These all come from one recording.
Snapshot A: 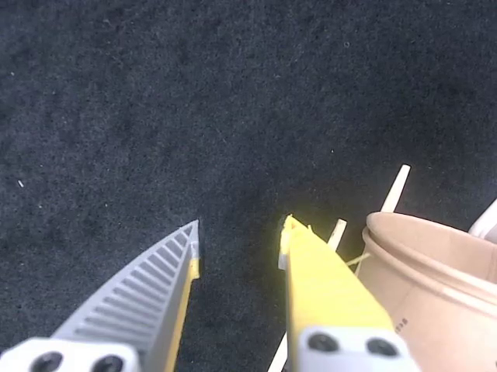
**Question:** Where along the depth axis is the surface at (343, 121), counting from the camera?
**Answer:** about 6.7 inches

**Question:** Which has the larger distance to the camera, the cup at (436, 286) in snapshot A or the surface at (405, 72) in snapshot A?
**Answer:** the surface at (405, 72) in snapshot A

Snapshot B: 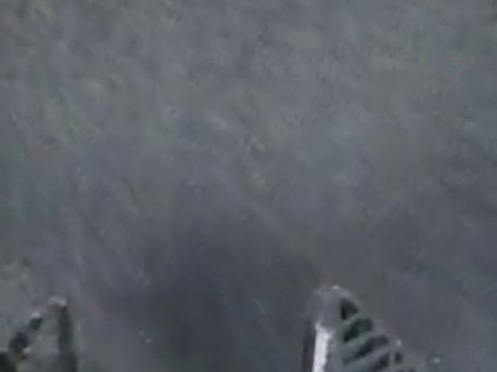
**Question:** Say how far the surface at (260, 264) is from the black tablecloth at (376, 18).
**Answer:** about 2.1 inches

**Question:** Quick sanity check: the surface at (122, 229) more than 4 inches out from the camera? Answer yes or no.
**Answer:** yes

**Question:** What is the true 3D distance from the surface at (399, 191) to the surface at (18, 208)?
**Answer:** about 3.0 inches

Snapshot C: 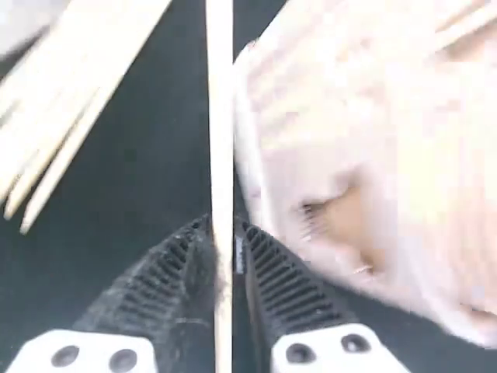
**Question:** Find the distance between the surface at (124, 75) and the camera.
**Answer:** about 9.1 inches

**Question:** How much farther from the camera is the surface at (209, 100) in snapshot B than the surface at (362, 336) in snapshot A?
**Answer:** 3.4 inches

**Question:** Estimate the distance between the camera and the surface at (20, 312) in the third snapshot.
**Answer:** about 8.1 inches

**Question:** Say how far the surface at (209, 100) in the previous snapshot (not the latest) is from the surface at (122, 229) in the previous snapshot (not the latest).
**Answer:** about 1.2 inches

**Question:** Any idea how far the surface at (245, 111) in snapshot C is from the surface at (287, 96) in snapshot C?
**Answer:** about 2.2 inches

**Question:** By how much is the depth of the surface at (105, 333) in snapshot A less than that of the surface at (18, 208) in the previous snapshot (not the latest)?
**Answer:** 3.0 inches

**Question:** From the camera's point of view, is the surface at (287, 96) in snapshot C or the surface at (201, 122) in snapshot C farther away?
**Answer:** the surface at (201, 122) in snapshot C

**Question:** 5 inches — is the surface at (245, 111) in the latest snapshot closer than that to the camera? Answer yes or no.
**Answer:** no

